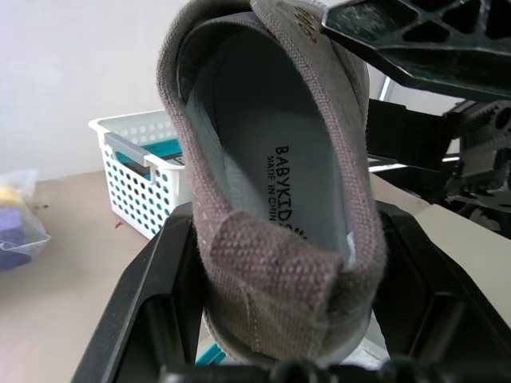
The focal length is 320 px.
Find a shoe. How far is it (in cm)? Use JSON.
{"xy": [311, 215], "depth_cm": 10.8}
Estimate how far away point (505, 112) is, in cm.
10.2
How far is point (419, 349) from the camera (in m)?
0.07
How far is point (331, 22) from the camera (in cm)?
7.5
